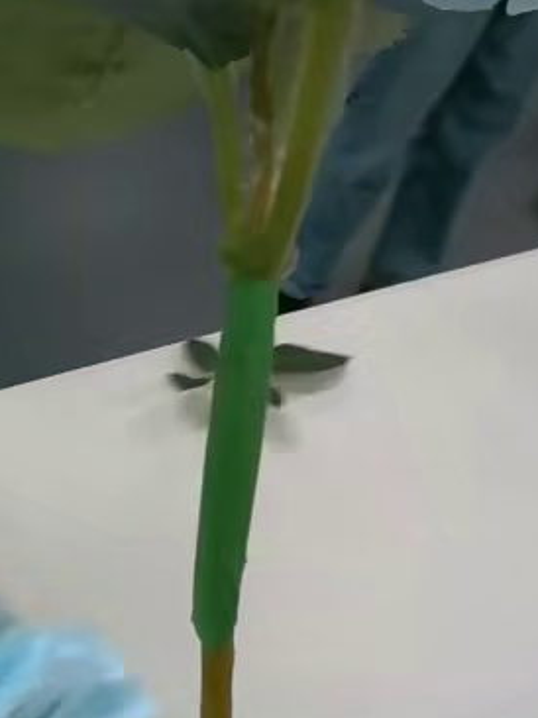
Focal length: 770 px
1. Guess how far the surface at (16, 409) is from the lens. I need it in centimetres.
51.1
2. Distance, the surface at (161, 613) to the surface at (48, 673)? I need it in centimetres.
12.3
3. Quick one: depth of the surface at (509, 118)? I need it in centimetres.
145.0
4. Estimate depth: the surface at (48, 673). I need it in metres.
0.304
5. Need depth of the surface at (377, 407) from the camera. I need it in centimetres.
57.7
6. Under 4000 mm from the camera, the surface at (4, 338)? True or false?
true
